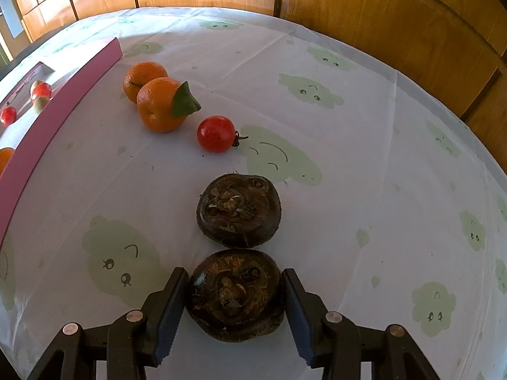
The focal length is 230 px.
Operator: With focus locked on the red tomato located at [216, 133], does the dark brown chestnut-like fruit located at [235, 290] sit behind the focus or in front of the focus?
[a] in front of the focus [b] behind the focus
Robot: a
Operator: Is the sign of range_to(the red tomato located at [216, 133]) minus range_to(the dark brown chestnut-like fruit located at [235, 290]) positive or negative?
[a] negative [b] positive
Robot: b
